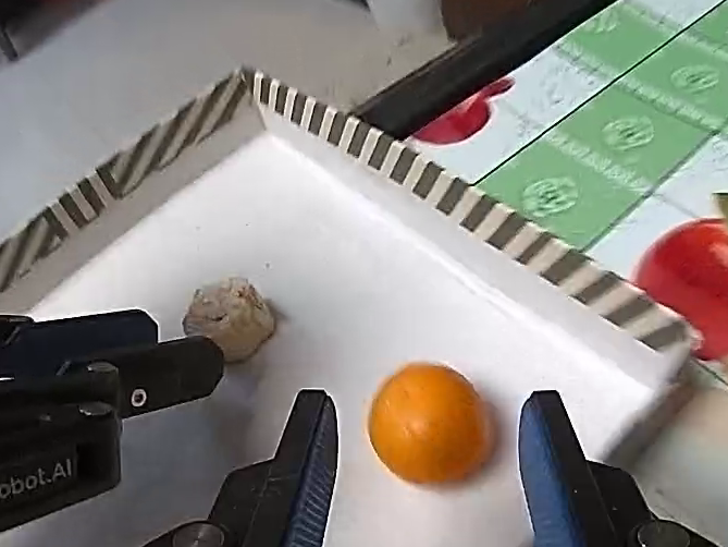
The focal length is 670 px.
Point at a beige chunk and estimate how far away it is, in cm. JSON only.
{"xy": [226, 312], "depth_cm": 22.0}
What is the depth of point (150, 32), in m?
2.602
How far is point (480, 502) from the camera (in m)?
0.178
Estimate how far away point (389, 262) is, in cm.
24.4
